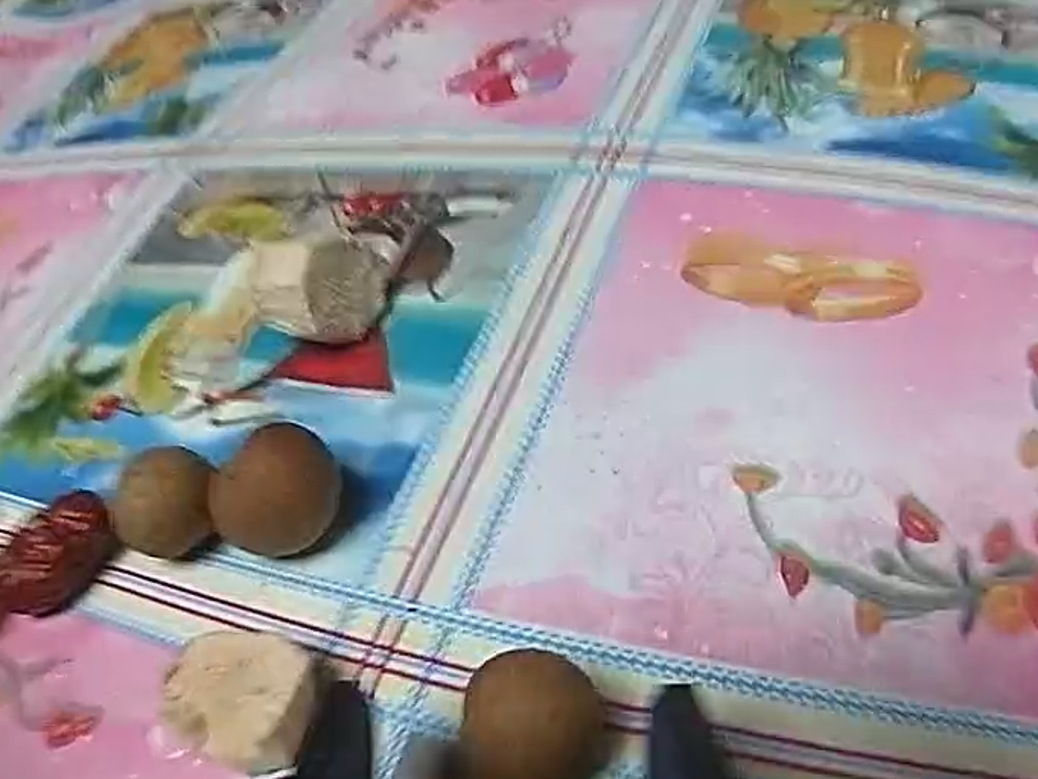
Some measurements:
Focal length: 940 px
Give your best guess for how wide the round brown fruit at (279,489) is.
Somewhere near 2.2 cm.
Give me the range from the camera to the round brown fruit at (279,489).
Looks like 15.9 cm.
